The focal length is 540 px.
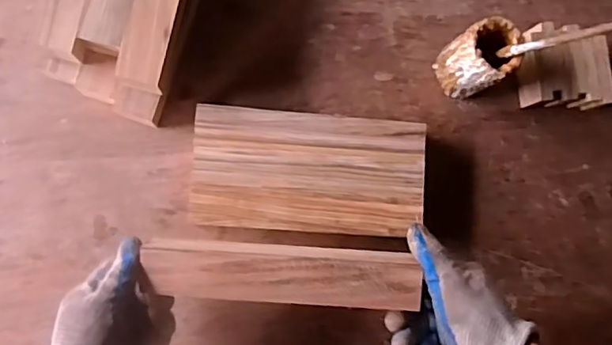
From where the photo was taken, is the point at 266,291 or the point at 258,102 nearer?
the point at 266,291

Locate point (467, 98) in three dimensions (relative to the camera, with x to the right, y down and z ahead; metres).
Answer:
(0.196, -0.090, 0.654)

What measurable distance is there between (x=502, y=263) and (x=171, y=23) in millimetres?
460

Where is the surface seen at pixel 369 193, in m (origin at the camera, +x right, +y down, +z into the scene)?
(0.069, 0.023, 0.588)

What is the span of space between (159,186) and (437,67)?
13.92 inches

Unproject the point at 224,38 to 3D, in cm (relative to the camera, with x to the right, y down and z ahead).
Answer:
(-9.4, -15.4, 61.8)

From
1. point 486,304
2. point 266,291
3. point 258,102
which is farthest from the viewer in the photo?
point 258,102

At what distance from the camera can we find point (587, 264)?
0.659m

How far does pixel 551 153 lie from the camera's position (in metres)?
0.666

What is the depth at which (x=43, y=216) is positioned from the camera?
571 mm

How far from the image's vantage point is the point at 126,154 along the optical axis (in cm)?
58.9

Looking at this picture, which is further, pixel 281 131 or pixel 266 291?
pixel 281 131

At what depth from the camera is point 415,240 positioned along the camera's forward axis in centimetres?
48.0

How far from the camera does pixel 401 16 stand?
0.653m

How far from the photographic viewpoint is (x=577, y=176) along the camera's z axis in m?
0.664

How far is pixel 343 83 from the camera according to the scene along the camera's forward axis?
633 millimetres

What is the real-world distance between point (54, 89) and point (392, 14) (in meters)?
0.396

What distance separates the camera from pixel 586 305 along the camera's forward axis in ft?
2.147

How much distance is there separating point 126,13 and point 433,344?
1.426ft

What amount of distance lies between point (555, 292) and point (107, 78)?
0.567 metres

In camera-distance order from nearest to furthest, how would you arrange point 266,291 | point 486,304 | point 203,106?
1. point 486,304
2. point 266,291
3. point 203,106

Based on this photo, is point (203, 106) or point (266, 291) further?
point (203, 106)

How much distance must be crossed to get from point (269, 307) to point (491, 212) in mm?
283
